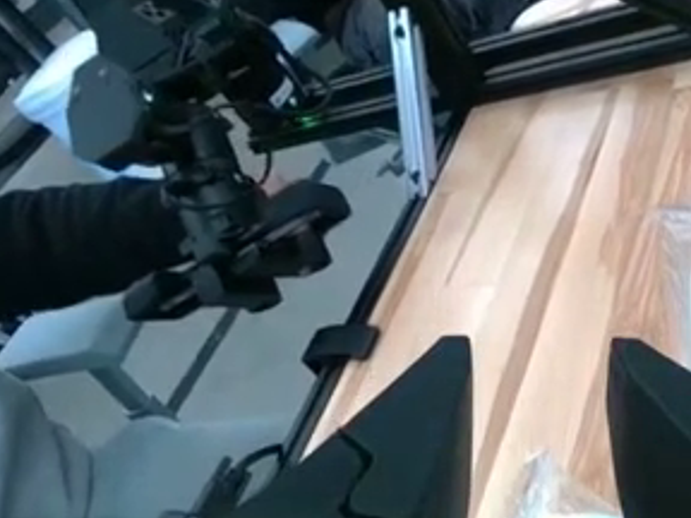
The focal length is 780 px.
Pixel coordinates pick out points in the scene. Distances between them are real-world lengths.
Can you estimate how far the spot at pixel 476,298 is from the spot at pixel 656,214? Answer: I'd say 12.7 cm.
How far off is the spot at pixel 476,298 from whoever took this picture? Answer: 50.5 cm or so.
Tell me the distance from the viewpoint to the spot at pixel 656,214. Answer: Its depth is about 45.7 cm.
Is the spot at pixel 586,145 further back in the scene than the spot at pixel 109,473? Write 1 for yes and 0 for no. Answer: 0
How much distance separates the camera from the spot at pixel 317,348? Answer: Depth: 55.4 cm.
